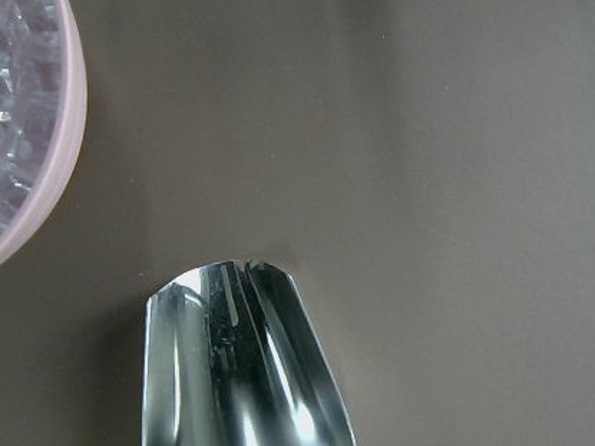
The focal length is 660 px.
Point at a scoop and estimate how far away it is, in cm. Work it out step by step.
Pixel: (247, 438)
Opposite edges: (141, 442), (354, 442)
Size in the image = 354 - 141 = 213 px
Actual size ≈ 9.8 cm
Distance = focal length × actual size / size in the image = 660 × 9.8 / 213 = 30.4 cm
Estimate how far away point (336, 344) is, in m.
0.346
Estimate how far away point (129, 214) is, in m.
0.333
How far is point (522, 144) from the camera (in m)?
0.351
